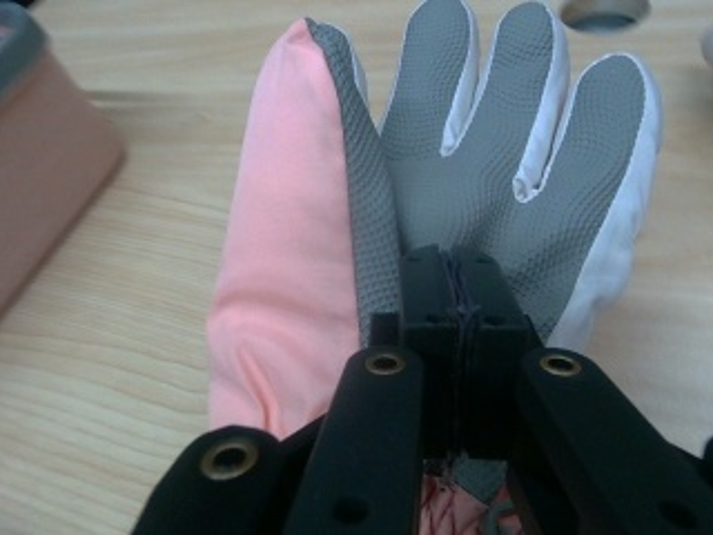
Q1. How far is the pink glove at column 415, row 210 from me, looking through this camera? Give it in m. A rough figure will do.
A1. 0.14 metres

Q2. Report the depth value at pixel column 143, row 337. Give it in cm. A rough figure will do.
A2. 24 centimetres

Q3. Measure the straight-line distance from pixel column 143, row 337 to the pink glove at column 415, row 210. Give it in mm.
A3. 157 millimetres

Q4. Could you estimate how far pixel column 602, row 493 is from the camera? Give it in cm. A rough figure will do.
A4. 5 centimetres

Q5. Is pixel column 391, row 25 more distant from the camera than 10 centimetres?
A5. Yes

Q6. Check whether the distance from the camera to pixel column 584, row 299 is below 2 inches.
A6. No

